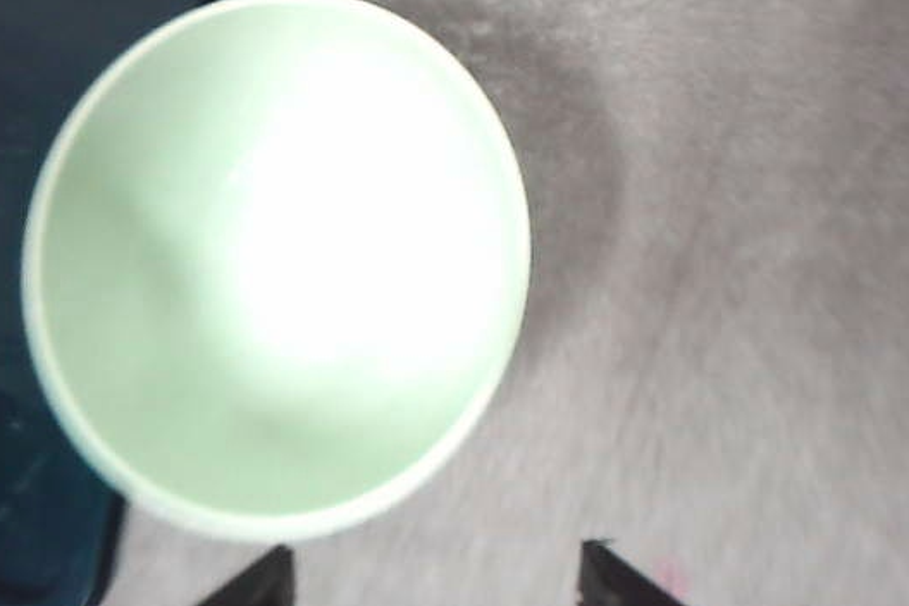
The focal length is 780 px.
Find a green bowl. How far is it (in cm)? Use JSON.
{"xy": [278, 229], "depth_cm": 25.7}
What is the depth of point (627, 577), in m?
0.111
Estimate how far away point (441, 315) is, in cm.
24.2
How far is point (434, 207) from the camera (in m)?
0.243
